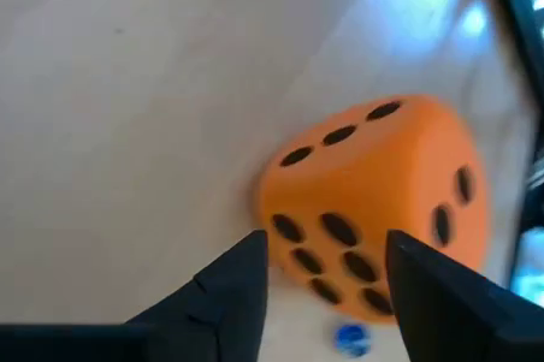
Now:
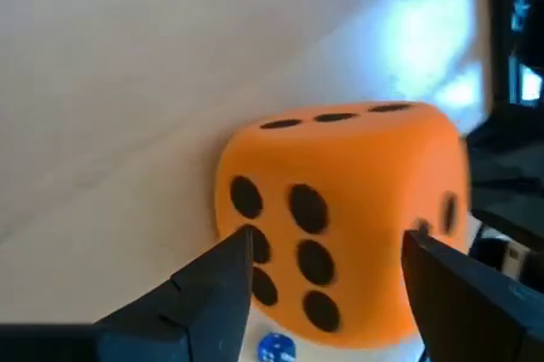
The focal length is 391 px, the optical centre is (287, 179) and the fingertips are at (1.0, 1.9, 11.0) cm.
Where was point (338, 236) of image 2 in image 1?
[368, 240]
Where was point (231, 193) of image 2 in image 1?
[276, 227]
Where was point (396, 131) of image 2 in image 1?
[392, 137]
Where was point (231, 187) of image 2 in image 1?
[274, 223]
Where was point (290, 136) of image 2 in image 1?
[306, 166]
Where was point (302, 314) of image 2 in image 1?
[362, 307]
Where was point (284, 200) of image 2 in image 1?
[318, 223]
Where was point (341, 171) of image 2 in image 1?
[354, 187]
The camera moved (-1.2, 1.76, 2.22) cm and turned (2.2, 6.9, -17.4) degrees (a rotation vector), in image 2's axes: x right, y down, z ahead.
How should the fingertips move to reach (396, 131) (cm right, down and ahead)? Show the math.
Match in image 1: (392, 137)
Lens distortion: small
Corrected for the turn = (392, 137) rotated by (-2.2, -6.9, 17.4) degrees = (349, 178)
Parallax in x = 349 - 396 = -47 px
Pixels from centre = 349 - 287 = 62 px
Depth = (focal length × move right - pixels from centre × move ahead) / parallax = (391 × (-1.2) - 62 × 2.22) / (-47) = (-469.2 - 137.64) / (-47) = -606.84 / (-47) = 12.9 cm
Right of the camera = (x - centre x) × depth / focal length = (396 - 287) × 12.9 / 391 = 3.6 cm
Down from the camera = (y - centre y) × depth / focal length = (131 - 179) × 12.9 / 391 = -1.6 cm
From the fingertips = (right, down, depth) - fingertips = (3.6, -1.6, 12.9) - (1.0, 1.9, 11.0) = (2.6, -3.5, 1.9) cm
Would the fingertips close on that exact spot? no
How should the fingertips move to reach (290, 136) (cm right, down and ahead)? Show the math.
Match in image 1: (306, 166)
Lens distortion: small
Corrected for the turn = (306, 166) rotated by (-2.2, -6.9, 17.4) degrees = (260, 180)
Parallax in y = 180 - 136 = 44 px
Pixels from centre = 180 - 179 = 1 px
Depth = (focal length × move down - pixels from centre × move ahead) / parallax = (391 × 1.76 - 1 × 2.22) / 44 = (688.16 - 2.22) / 44 = 685.94 / 44 = 15.6 cm
Right of the camera = (x - centre x) × depth / focal length = (290 - 287) × 15.6 / 391 = 0.1 cm
Down from the camera = (y - centre y) × depth / focal length = (136 - 179) × 15.6 / 391 = -1.7 cm
From the fingertips = (right, down, depth) - fingertips = (0.1, -1.7, 15.6) - (1.0, 1.9, 11.0) = (-0.9, -3.6, 4.6) cm
Would the fingertips close on that exact spot? no
